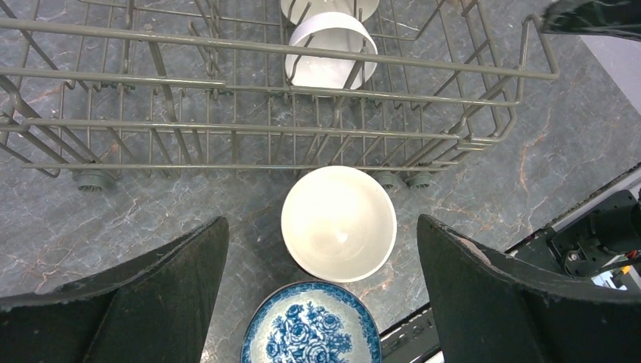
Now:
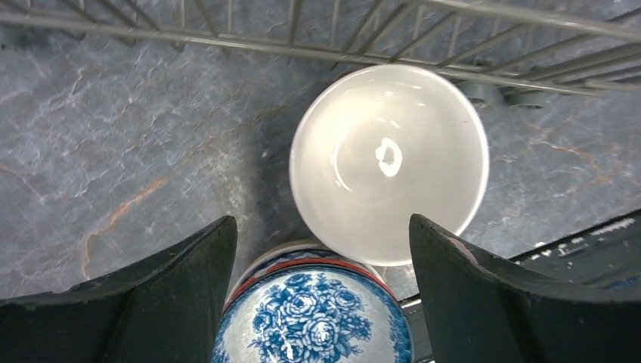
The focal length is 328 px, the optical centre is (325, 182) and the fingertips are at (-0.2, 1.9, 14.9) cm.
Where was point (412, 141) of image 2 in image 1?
[352, 215]
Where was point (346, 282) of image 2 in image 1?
[328, 306]
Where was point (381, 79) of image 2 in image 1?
[324, 175]
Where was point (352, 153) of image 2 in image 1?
[317, 227]
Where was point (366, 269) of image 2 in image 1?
[343, 286]
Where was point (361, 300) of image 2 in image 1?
[340, 319]
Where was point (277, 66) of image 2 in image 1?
[262, 183]
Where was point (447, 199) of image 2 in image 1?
[377, 251]
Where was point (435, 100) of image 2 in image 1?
[357, 183]
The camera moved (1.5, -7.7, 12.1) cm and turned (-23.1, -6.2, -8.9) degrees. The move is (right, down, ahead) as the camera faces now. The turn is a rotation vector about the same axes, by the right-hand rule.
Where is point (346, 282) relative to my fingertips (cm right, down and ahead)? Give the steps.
Same point in image 1: (328, 306)
Lens distortion: small
Without the rotation = (328, 306) rotated by (23.1, 6.2, 8.9) degrees = (355, 171)
Parallax in y = 171 - 282 = -111 px
Pixels from centre = 171 - 182 = -11 px
Depth = (focal length × move down - pixels from centre × move ahead) / parallax = (328 × (-7.7) - (-11) × 12.1) / (-111) = (-2525.6 - (-133.1)) / (-111) = -2392.5 / (-111) = 21.6 cm
Right of the camera = (x - centre x) × depth / focal length = (346 - 325) × 21.6 / 328 = 1.4 cm
Down from the camera = (y - centre y) × depth / focal length = (282 - 182) × 21.6 / 328 = 6.6 cm
From the fingertips = (right, down, depth) - fingertips = (1.4, 6.6, 21.6) - (-0.2, 1.9, 14.9) = (1.6, 4.7, 6.7) cm
Between the fingers? no
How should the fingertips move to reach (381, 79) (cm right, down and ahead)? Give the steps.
Same point in image 1: (324, 175)
Lens distortion: small
Without the rotation = (324, 175) rotated by (23.1, 6.2, 8.9) degrees = (374, 37)
Parallax in y = 37 - 79 = -42 px
Pixels from centre = 37 - 182 = -145 px
Depth = (focal length × move down - pixels from centre × move ahead) / parallax = (328 × (-7.7) - (-145) × 12.1) / (-42) = (-2525.6 - (-1754.5)) / (-42) = -771.1 / (-42) = 18.4 cm
Right of the camera = (x - centre x) × depth / focal length = (381 - 325) × 18.4 / 328 = 3.1 cm
Down from the camera = (y - centre y) × depth / focal length = (79 - 182) × 18.4 / 328 = -5.8 cm
From the fingertips = (right, down, depth) - fingertips = (3.1, -5.8, 18.4) - (-0.2, 1.9, 14.9) = (3.3, -7.7, 3.5) cm
Between the fingers? no
